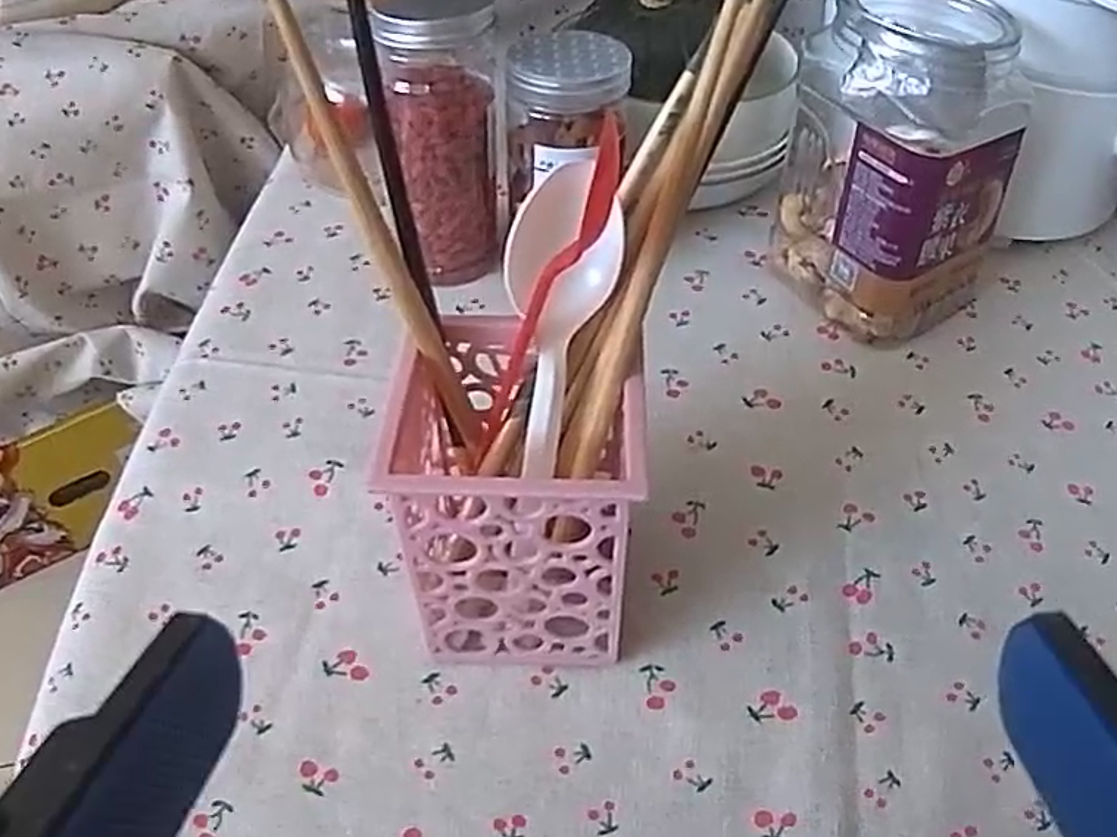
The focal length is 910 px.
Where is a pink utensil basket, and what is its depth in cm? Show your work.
Location: (511, 570)
Edge pixels: (388, 503), (628, 524)
Span in pixels = sqrt((628 - 388)**2 + (524 - 503)**2) = 241 px
True span ~ 6.8 cm
Depth = focal length * true span / span in pixels = 910 * 6.8 / 241 = 25.7 cm
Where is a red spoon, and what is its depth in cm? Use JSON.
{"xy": [504, 409], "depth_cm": 28.1}
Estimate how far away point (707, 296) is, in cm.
46.0
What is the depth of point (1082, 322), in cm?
46.0
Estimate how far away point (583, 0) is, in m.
0.66
